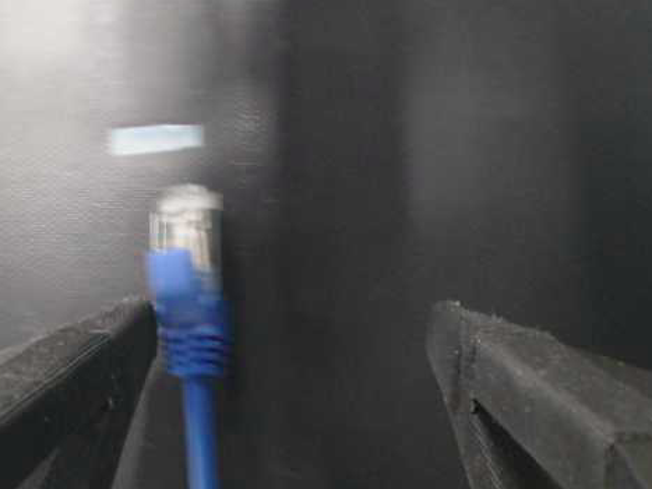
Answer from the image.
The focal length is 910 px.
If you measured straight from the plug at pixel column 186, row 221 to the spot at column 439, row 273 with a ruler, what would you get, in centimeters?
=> It comes to 4.4 centimeters.
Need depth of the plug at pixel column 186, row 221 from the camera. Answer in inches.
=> Depth: 6.1 inches.
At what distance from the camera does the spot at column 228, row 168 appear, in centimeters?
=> Estimated at 16.3 centimeters.
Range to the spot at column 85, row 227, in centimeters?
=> Close to 16.2 centimeters.
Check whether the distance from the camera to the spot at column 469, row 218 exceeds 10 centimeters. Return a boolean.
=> true
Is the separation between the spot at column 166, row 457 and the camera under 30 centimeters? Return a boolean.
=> true
